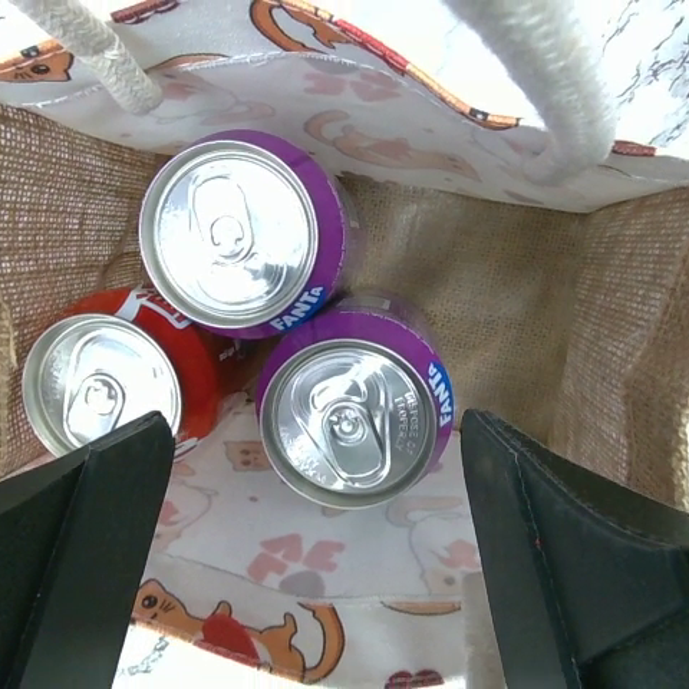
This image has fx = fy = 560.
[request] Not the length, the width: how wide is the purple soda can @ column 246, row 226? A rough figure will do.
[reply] 62 mm.
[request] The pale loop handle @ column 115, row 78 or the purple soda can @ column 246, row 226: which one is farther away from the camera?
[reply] The purple soda can.
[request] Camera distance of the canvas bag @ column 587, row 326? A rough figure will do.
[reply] 195 mm.
